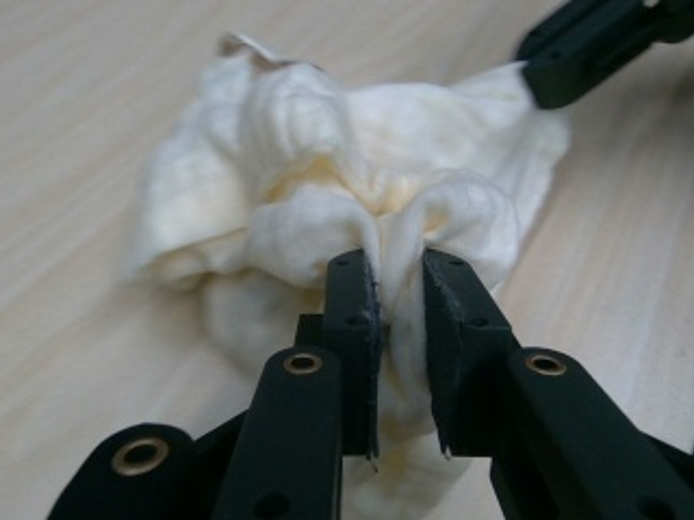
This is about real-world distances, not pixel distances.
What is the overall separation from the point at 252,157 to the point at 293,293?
1.64 inches

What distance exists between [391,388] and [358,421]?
0.023m

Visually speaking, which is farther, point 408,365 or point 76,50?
point 76,50

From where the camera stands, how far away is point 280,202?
11.9cm

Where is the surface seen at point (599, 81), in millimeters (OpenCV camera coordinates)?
(91, -65, 167)

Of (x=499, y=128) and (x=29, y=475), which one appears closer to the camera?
(x=29, y=475)

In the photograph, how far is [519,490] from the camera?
6.7 cm

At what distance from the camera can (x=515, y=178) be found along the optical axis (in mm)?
173

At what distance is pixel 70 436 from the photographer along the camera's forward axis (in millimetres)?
136

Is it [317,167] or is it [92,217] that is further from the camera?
[92,217]

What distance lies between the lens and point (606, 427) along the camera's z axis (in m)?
0.057

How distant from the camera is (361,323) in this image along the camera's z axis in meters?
0.078

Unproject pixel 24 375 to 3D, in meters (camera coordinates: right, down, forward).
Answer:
(-0.099, 0.036, 0.145)

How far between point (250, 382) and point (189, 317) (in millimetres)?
33

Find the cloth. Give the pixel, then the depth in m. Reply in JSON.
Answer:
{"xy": [328, 185], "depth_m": 0.121}

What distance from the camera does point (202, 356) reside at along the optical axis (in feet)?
0.484

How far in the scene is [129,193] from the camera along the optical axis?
0.603 ft

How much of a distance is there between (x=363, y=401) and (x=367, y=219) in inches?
1.73
